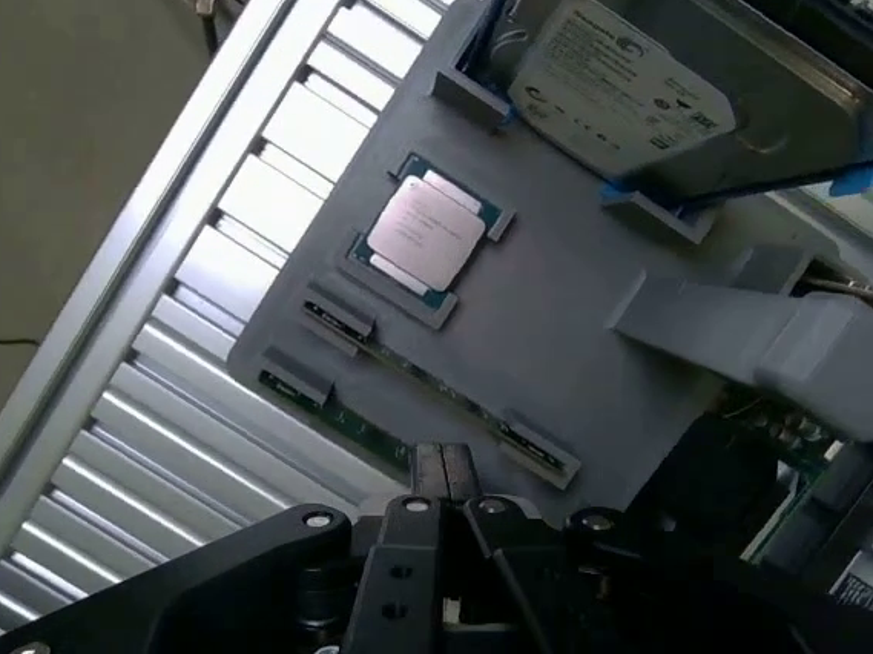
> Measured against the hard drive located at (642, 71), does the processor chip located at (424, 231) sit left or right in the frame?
left
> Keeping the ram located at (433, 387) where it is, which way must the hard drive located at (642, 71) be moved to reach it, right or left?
left
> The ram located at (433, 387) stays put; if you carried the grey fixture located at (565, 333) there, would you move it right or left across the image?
left
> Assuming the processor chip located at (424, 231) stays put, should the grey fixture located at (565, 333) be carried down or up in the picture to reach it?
up
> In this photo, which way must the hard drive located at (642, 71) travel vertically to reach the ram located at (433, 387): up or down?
down
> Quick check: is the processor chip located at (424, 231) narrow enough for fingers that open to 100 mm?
Yes.
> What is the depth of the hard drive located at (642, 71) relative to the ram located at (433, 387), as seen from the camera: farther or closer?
closer
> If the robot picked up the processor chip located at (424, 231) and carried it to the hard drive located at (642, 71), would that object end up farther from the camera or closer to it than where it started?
closer
